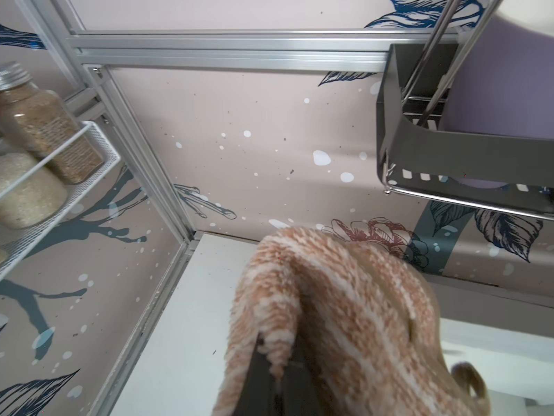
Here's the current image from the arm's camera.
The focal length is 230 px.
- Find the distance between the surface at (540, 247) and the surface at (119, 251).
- 0.809 m
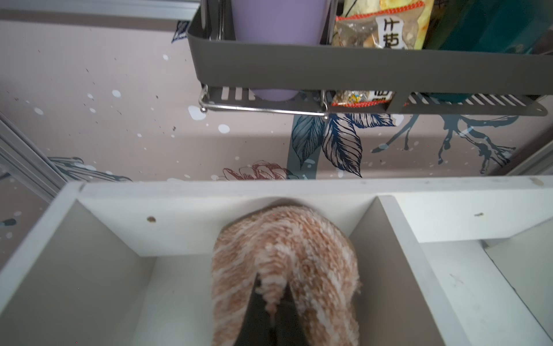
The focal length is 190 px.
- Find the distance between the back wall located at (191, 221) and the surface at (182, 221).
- 0.006 m
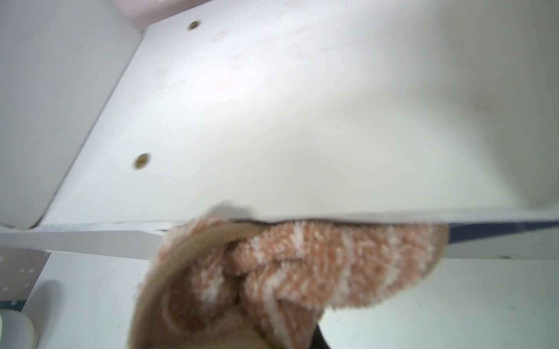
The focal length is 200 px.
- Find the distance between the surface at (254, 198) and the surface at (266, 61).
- 0.064 m
